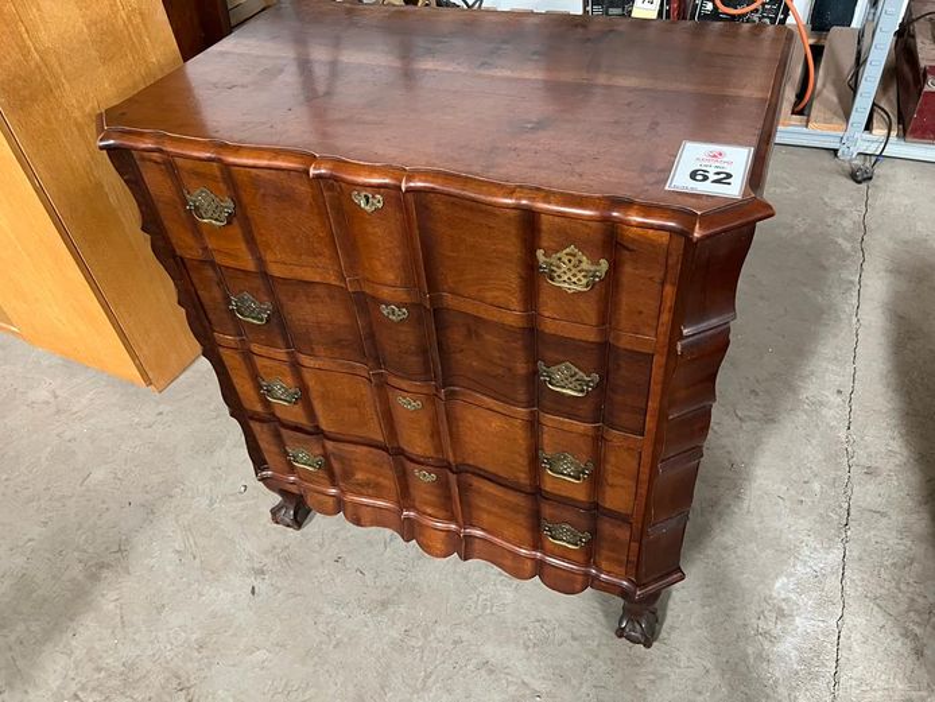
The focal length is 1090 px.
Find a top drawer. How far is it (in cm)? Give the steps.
Position in the image: (415, 245)
Edges: (152, 193), (662, 290)
Span in the image = √((662 − 152)² + (290 − 193)²) = 519 px
Real span ≈ 72.4 cm
Depth = focal length × real span / span in the image = 1090 × 72.4 / 519 = 152.1 cm
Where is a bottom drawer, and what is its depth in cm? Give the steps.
Position in the image: (452, 508)
Edges: (263, 449), (627, 565)
Span in the image = √((627 − 263)² + (565 − 449)²) = 382 px
Real span ≈ 68.3 cm
Depth = focal length × real span / span in the image = 1090 × 68.3 / 382 = 194.9 cm
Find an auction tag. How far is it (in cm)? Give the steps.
Position in the image: (710, 169)
Edges: (672, 171), (748, 167)
Span in the image = √((748 − 672)² + (171 − 167)²) = 76 px
Real span ≈ 9.8 cm
Depth = focal length × real span / span in the image = 1090 × 9.8 / 76 = 140.6 cm
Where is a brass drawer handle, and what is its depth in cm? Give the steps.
Position in the image: (571, 270)
Edges: (539, 263), (604, 275)
Span in the image = √((604 − 539)² + (275 − 263)²) = 66 px
Real span ≈ 8.6 cm
Depth = focal length × real span / span in the image = 1090 × 8.6 / 66 = 142.0 cm
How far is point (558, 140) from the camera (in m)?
1.511
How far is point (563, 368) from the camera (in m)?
1.568
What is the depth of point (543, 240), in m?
1.429
